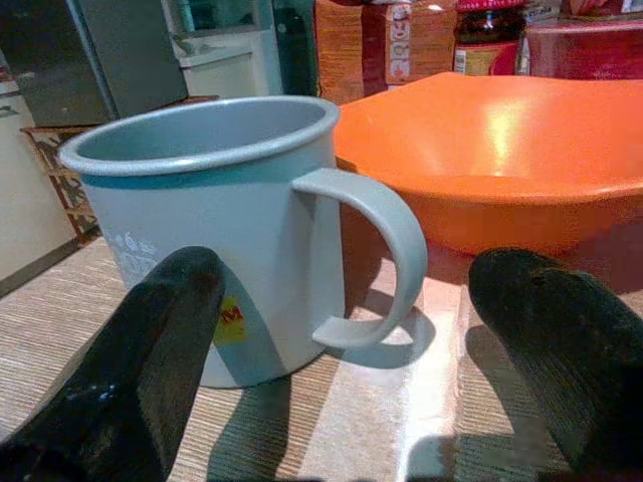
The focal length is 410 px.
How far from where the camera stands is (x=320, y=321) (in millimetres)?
134

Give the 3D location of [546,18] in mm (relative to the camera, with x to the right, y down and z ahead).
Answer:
(192, -187, 342)

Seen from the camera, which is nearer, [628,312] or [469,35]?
[628,312]

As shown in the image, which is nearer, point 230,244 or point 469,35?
point 230,244

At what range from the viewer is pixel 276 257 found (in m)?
0.11

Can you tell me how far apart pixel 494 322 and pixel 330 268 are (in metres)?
0.05

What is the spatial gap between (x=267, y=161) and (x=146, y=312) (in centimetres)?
4.6

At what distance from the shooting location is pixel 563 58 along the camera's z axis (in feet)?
0.88

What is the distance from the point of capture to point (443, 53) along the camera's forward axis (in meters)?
0.40

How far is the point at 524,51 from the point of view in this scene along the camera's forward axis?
348mm

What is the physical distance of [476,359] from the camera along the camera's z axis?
133mm

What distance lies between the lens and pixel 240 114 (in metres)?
0.17

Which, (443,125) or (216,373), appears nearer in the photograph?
(216,373)

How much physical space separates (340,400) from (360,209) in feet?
0.21

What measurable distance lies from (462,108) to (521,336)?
0.682ft

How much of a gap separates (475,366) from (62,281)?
0.639ft

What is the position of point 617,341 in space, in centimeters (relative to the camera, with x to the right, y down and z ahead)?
(4.5, 1.6, 6.1)

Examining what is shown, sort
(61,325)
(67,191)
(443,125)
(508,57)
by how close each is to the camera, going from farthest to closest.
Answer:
(67,191) > (508,57) > (443,125) > (61,325)

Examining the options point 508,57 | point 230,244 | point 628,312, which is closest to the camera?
point 628,312

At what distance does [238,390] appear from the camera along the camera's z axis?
13.2cm

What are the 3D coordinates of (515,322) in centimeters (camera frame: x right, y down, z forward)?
(4.1, 1.8, 8.4)

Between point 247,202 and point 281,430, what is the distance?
0.07m

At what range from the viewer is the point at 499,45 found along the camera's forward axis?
1.133 ft
